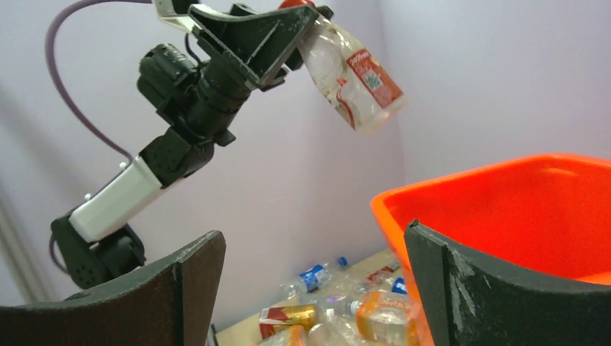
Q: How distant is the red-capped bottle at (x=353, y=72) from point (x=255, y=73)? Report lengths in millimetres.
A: I get 96 mm.
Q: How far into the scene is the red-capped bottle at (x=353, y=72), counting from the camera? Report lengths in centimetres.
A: About 29.0 cm.
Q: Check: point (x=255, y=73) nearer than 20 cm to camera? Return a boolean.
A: False
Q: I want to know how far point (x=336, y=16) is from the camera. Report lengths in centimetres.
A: The depth is 89.5 cm.
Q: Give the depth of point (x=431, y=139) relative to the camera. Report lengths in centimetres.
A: It's about 89.7 cm away.
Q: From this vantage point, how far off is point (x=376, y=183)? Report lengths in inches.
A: 41.6 in.
